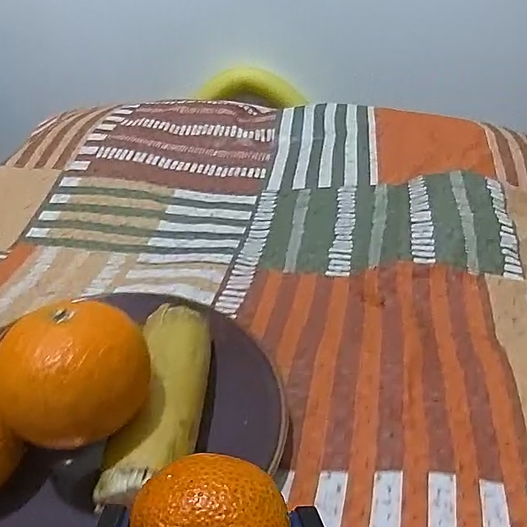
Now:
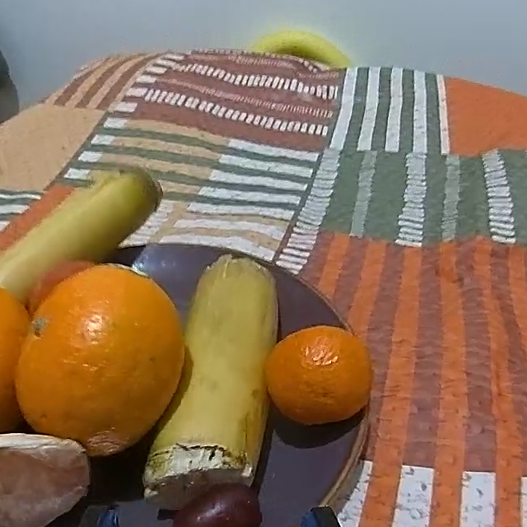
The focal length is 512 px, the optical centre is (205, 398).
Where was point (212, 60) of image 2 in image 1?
[157, 112]
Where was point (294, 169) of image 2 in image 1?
[234, 213]
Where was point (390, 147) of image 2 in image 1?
[323, 183]
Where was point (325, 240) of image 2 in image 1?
[261, 278]
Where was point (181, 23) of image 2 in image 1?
[134, 67]
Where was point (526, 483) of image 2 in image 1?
[433, 478]
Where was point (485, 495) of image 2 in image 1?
[394, 490]
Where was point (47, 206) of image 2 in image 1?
[12, 264]
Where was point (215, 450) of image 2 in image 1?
[146, 471]
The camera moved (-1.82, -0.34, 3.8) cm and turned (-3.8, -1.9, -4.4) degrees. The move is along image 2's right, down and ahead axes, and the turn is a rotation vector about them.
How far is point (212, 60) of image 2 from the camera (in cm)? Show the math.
In image 1: (157, 112)
Lens distortion: too large to triangulate
Depth by eye ≈ 45.9 cm
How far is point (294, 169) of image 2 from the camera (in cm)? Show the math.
In image 1: (234, 213)
Lens distortion: too large to triangulate
Depth by eye ≈ 37.1 cm
